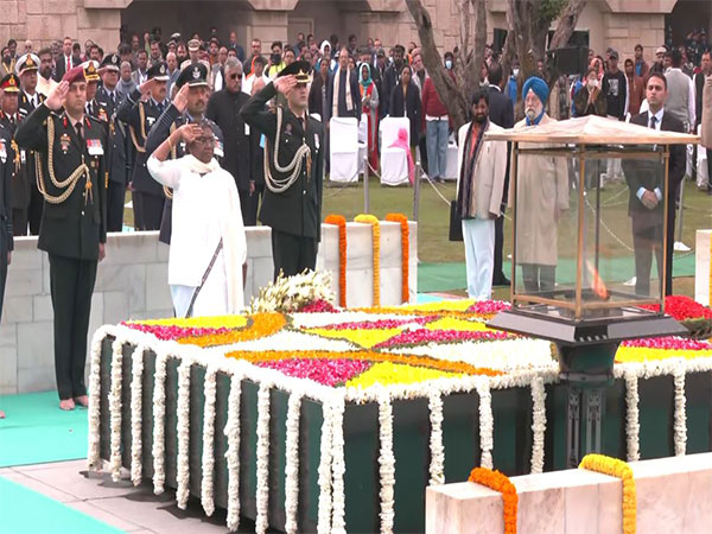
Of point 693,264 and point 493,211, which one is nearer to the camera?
point 493,211

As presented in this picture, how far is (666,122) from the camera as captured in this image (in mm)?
24477

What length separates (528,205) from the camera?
41.9 ft

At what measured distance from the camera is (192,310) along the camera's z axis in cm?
1764

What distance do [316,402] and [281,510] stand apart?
77 centimetres

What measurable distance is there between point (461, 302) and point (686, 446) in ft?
10.4

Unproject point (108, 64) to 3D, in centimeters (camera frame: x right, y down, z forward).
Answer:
(-304, -249, 3576)

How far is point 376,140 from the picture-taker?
48.2 metres

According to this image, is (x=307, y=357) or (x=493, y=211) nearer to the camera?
(x=307, y=357)

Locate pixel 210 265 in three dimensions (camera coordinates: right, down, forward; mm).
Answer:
(-871, -11, 17431)

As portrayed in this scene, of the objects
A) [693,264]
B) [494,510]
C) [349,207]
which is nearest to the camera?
[494,510]

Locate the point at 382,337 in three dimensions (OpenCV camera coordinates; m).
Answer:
(0.13, 0.36, 14.63)

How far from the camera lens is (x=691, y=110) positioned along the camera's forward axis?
47.5m

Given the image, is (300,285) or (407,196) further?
(407,196)

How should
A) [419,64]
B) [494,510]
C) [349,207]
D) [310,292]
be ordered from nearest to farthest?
[494,510] < [310,292] < [349,207] < [419,64]

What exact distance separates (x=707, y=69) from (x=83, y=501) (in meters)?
33.5

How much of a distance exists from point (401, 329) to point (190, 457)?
5.48 feet

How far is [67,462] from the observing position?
52.5ft

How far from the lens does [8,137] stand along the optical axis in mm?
19688

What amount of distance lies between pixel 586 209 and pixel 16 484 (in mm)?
4086

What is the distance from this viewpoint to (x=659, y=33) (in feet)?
259

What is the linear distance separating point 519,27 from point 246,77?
8.41 meters

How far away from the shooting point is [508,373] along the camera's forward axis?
12.9m
